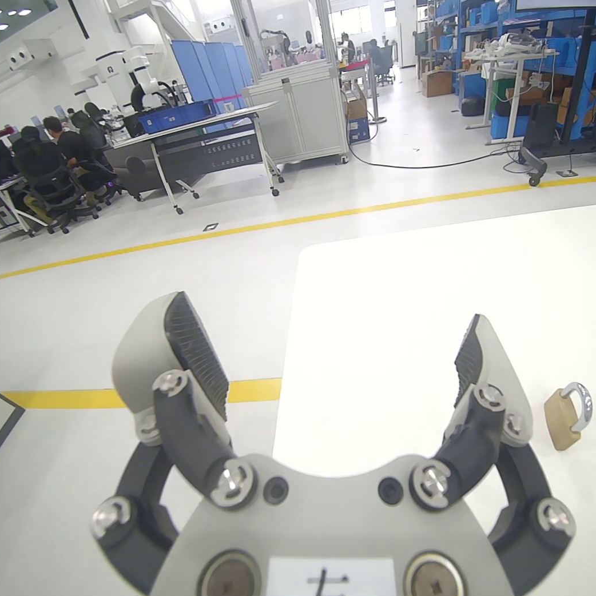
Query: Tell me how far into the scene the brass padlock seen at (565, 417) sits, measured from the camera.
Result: 236 mm, roughly.
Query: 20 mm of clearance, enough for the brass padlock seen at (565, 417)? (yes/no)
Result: no
